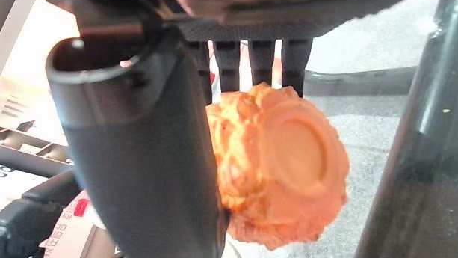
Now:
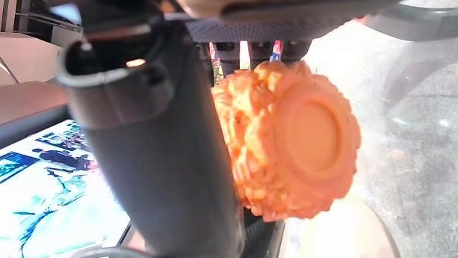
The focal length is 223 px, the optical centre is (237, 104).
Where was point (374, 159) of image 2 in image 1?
hidden
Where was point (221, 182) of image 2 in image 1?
on the gripper
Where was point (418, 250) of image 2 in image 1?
out of view
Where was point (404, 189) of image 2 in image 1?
hidden
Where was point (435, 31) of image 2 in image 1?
[316, 89]
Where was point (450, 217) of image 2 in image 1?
[327, 251]
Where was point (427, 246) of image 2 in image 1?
out of view
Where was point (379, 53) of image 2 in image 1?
hidden
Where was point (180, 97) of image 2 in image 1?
on the gripper
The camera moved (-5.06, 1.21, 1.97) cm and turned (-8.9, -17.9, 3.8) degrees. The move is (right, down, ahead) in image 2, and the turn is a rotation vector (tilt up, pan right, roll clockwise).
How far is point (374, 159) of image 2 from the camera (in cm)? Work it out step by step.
In image 1: hidden, so can't triangulate
Depth ≈ 61.9 cm
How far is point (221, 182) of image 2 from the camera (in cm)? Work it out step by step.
In image 1: it moves with the camera, so can't triangulate
Depth ≈ 6.8 cm
